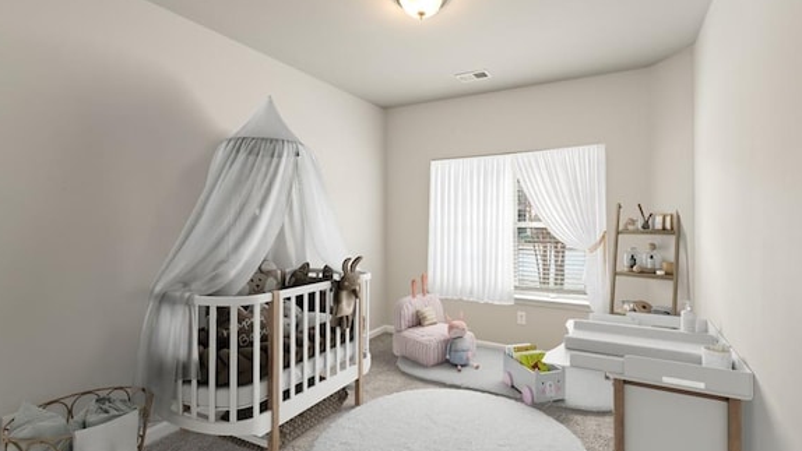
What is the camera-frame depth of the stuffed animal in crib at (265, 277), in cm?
268.8
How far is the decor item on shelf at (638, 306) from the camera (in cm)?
320.1
